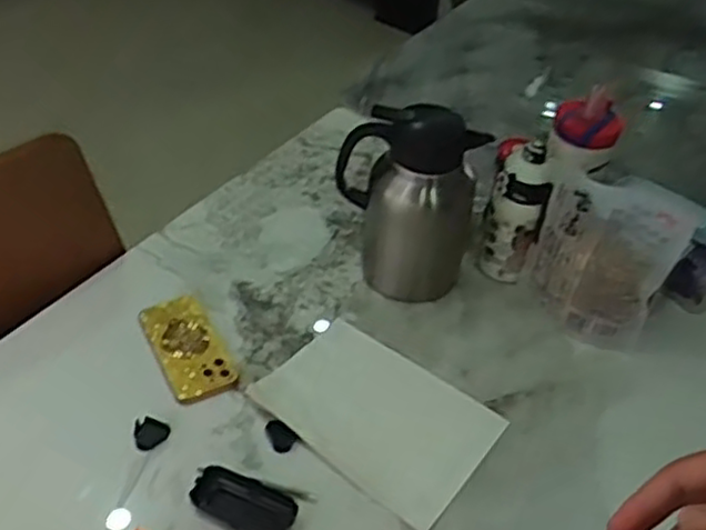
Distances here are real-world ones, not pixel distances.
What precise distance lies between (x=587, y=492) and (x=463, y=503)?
0.490 ft

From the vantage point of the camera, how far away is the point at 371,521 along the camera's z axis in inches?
33.66

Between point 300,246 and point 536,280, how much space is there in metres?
0.349

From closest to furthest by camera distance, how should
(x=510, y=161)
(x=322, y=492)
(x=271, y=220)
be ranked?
(x=322, y=492)
(x=510, y=161)
(x=271, y=220)

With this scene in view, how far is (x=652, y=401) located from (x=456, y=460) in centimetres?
27.7

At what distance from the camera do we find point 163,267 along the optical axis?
1.139 m

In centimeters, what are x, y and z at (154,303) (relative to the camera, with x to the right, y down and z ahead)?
(-27.0, 5.3, 107.6)

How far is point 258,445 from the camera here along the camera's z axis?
91.2cm

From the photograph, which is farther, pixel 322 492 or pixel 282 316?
pixel 282 316

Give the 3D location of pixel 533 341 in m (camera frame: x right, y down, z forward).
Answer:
(0.244, 0.104, 1.075)

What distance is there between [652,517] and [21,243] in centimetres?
80.4

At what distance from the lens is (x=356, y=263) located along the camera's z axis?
118.5 centimetres

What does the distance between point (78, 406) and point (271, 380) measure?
0.228 m

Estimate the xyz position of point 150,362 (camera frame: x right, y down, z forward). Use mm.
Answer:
(-254, 122, 987)

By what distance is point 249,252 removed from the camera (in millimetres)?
1175

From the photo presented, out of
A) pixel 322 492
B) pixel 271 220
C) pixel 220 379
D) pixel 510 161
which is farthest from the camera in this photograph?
pixel 271 220

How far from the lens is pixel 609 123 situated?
1.074 metres

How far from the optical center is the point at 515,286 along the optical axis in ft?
3.771

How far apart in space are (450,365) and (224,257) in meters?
0.372

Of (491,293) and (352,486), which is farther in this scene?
(491,293)

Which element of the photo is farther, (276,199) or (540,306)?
(276,199)

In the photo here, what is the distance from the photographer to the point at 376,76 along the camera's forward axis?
1.653 meters

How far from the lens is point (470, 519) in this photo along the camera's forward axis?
0.871 m
